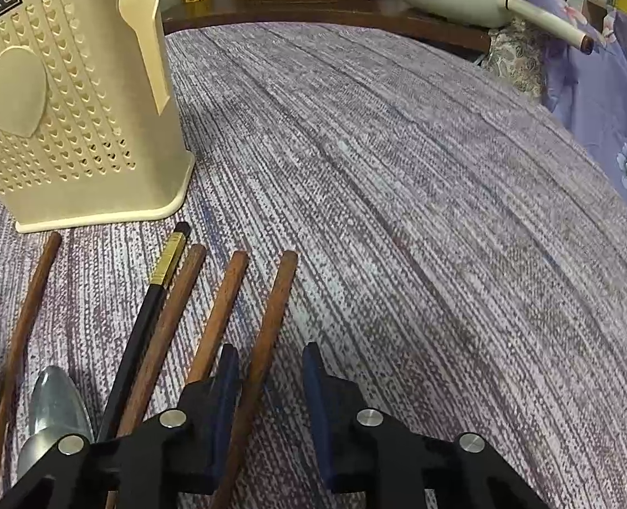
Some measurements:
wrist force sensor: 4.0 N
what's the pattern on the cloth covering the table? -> It has streaky grey, white and purplish stripes.
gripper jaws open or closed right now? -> Open
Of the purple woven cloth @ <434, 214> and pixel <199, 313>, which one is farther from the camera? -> the purple woven cloth @ <434, 214>
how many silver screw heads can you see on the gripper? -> Four silver screw heads are visible on the gripper.
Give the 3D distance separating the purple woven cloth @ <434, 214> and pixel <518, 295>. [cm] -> approximately 6.4 cm
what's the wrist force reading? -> The wrist force sensor reads 4.0 N.
